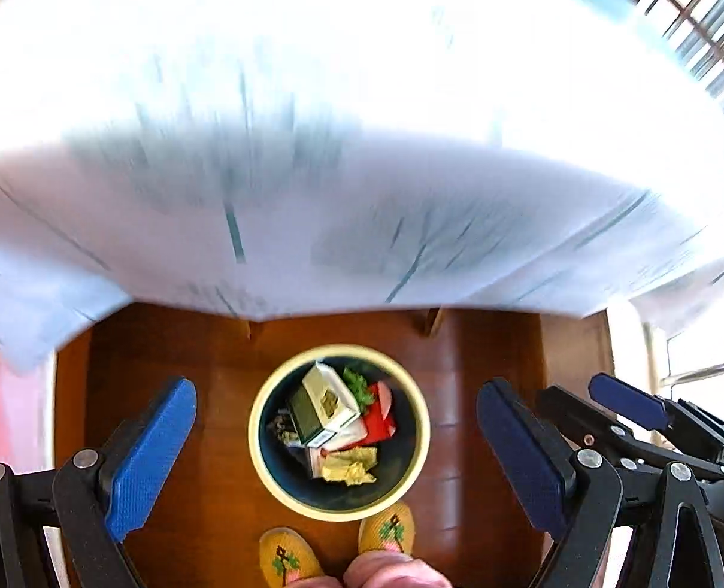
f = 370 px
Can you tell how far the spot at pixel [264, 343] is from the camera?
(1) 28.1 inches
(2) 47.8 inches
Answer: (1) 28.1 inches
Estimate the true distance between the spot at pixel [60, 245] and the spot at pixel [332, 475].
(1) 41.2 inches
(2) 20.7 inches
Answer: (2) 20.7 inches
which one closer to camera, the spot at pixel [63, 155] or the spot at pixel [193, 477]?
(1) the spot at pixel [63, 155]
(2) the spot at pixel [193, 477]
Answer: (1) the spot at pixel [63, 155]
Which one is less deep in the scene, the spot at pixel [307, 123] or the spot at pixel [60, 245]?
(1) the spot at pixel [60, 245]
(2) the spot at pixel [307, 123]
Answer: (2) the spot at pixel [307, 123]
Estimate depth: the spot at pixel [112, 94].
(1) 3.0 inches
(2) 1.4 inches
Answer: (1) 3.0 inches
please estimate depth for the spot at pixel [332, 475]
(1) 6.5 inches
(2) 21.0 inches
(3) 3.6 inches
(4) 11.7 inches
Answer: (2) 21.0 inches
